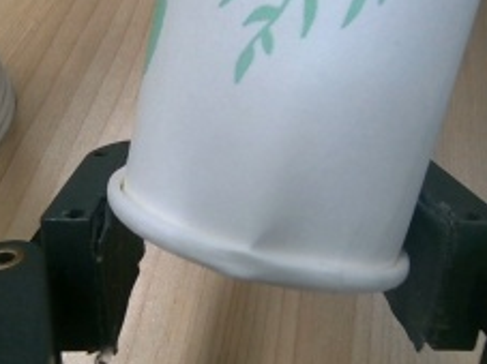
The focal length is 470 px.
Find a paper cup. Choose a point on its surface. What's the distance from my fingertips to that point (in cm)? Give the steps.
Where the fingertips would meet: at (262, 215), depth ≈ 11.4 cm
Paper cup: at (312, 18), depth ≈ 6.0 cm
Forward = object depth - fingertip depth = 6.0 - 11.4 = -5.4 cm
Right of the fingertips ≈ 0.2 cm
Down from the fingertips ≈ -2.9 cm
Total distance = sqrt(forward^2 + right^2 + down^2) = sqrt((-5.4)^2 + 0.2^2 + (-2.9)^2) = 6.1 cm
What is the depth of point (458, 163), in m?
0.181
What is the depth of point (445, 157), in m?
0.182
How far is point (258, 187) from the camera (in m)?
0.066
